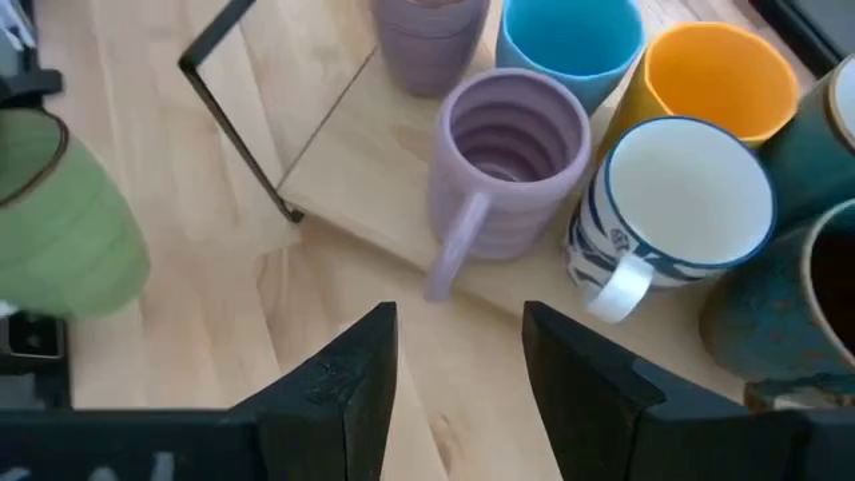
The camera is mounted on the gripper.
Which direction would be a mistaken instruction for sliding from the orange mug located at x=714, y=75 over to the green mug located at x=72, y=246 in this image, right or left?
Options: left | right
right

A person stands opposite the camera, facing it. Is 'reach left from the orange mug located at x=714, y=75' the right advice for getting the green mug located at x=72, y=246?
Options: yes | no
no

